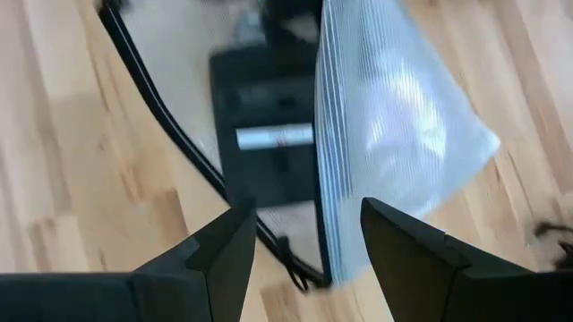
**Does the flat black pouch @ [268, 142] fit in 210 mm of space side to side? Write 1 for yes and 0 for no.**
1

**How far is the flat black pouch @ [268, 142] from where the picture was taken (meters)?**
Approximately 0.264 m.

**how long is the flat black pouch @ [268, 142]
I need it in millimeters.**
Somewhere around 152 mm.

